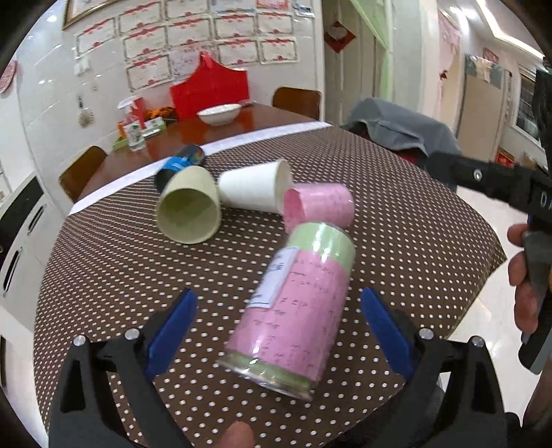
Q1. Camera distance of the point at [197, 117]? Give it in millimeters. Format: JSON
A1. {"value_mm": 903}

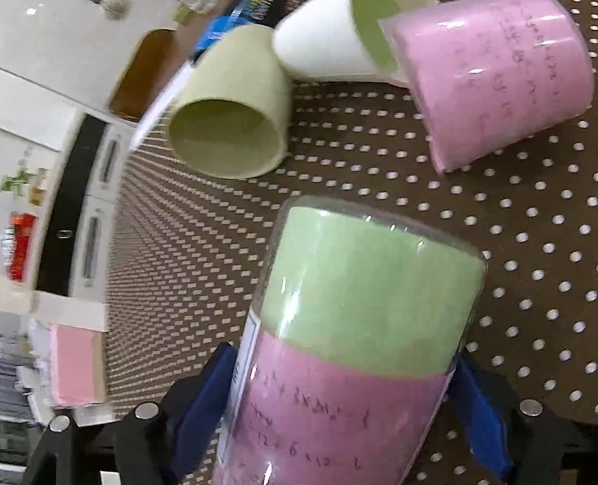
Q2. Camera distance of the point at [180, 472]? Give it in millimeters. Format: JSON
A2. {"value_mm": 62}

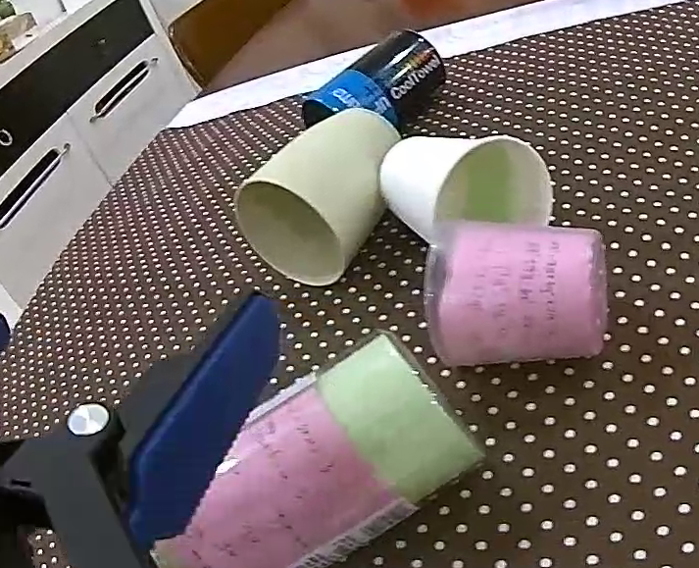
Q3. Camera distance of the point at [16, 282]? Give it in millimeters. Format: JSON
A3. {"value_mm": 1231}

